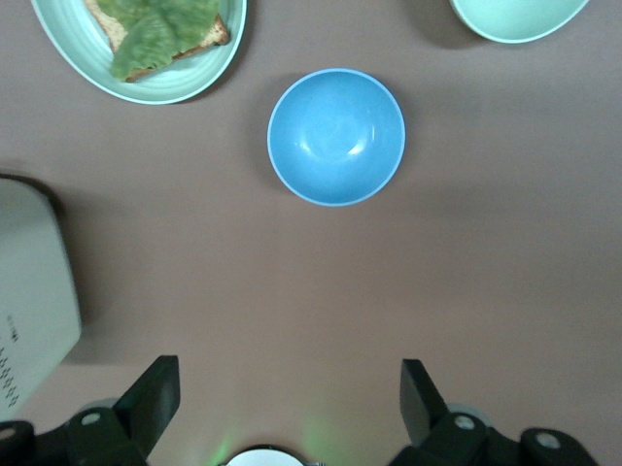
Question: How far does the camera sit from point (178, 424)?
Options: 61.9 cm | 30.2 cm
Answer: 61.9 cm

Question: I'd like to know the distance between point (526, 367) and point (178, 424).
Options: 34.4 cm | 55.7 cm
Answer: 55.7 cm

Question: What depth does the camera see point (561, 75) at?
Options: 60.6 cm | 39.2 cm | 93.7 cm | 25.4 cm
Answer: 39.2 cm

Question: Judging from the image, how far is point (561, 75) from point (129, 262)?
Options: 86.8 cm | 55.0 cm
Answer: 55.0 cm

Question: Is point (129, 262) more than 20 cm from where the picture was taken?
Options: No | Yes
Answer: Yes

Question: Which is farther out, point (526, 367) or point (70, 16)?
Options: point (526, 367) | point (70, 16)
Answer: point (526, 367)

